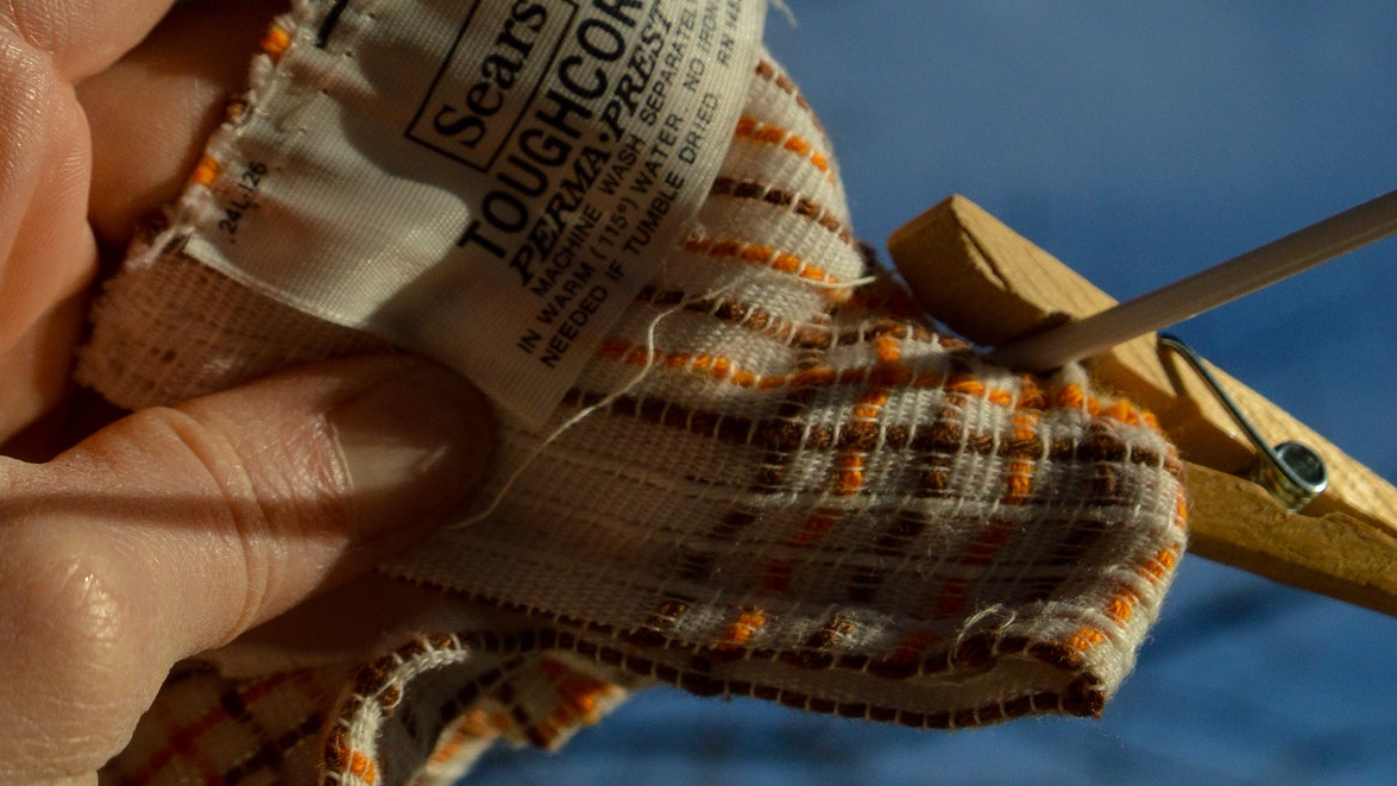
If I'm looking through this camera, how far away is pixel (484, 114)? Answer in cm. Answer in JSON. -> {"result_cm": 20}
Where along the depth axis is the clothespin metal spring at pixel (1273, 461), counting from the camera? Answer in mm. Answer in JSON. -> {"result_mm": 206}
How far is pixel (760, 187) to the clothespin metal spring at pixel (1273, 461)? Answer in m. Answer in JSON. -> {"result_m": 0.06}
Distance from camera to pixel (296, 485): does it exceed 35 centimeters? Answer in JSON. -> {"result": false}
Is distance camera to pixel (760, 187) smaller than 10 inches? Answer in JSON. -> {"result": true}
